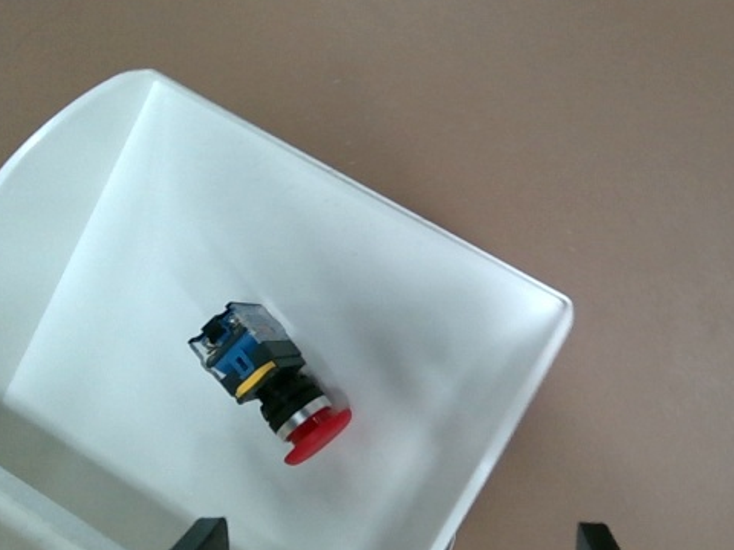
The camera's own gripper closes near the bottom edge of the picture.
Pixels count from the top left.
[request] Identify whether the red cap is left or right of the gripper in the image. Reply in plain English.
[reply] Left, as far as I can tell.
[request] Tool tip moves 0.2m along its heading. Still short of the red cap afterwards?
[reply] No.
